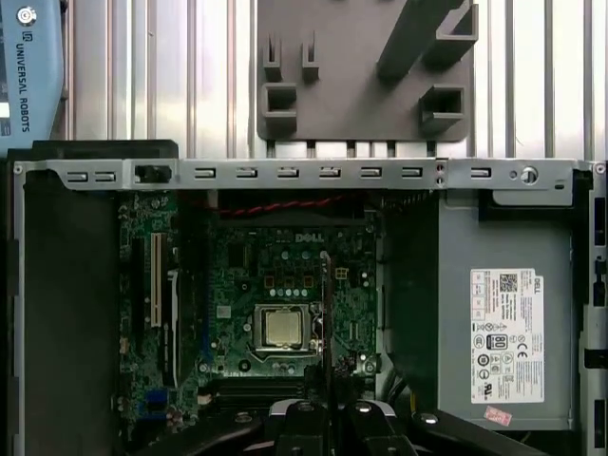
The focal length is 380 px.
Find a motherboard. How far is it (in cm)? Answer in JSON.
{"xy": [233, 317], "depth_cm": 35.6}
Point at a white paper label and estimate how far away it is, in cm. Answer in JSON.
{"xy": [507, 303], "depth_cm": 21.5}
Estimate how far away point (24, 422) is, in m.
0.208
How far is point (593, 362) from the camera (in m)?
0.206
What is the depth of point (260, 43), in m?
0.362
